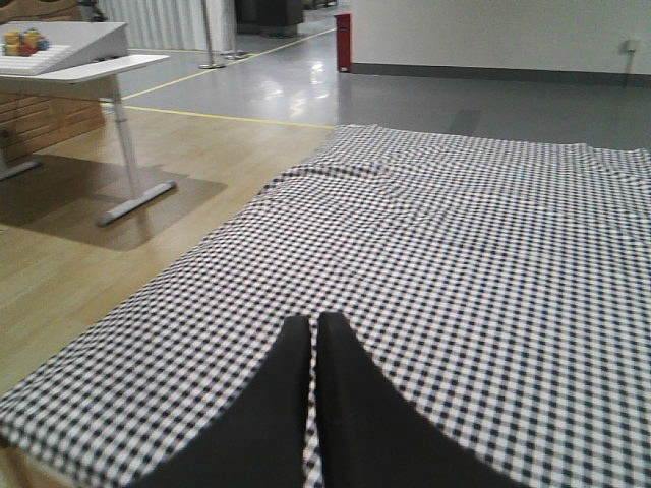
[INFO] Euclidean the surface at <327, 214>–the surface at <612, 186>: 0.73m.
[INFO] distance between the surface at <198, 161> and the surface at <62, 218>: 0.82m.
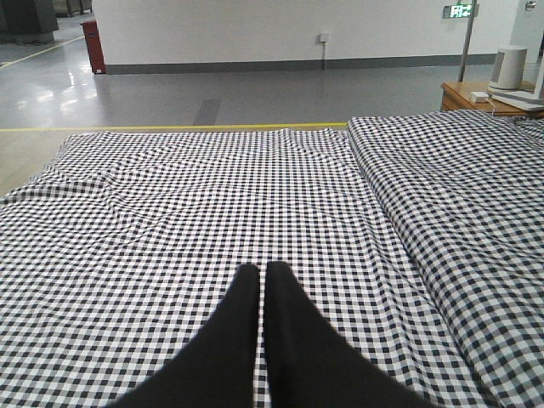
[INFO] Euclidean the surface at <401, 300>–the surface at <416, 232>: 0.16m.
[INFO] distance between the surface at <142, 225> and the surface at <484, 326>: 0.72m.
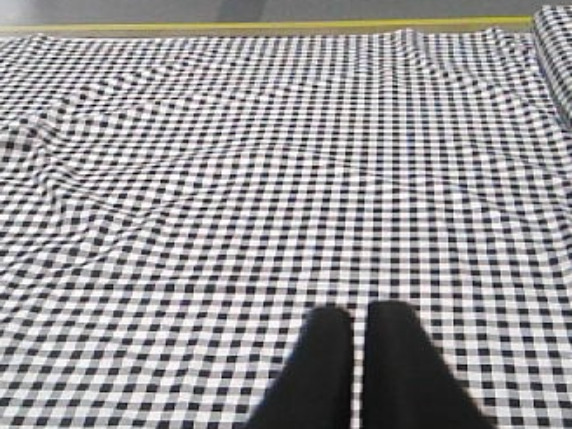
[INFO] Euclidean the surface at <51, 70>–the surface at <539, 133>: 0.80m.
[INFO] distance between the surface at <393, 265> and the surface at <279, 231>: 0.15m.
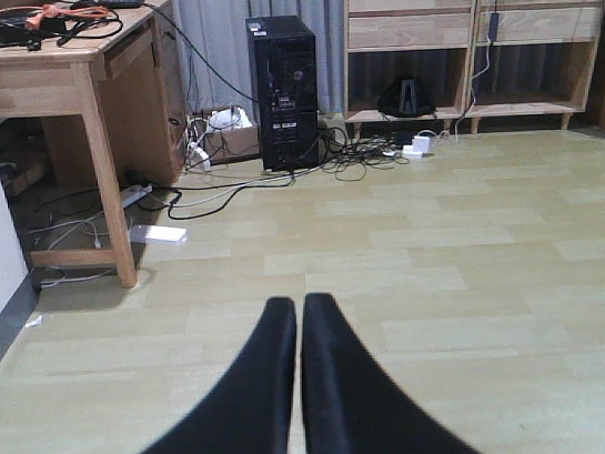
[INFO] Euclidean the surface at <600, 270>–the surface at <112, 71>: 1.58m.
[INFO] distance between the surface at <8, 3> and the surface at <54, 213>: 0.78m.
